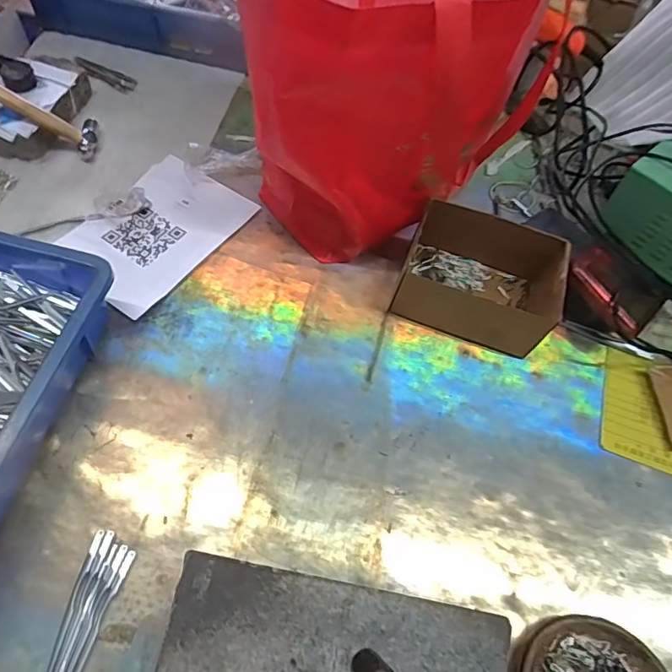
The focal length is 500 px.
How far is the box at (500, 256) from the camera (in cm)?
54.2
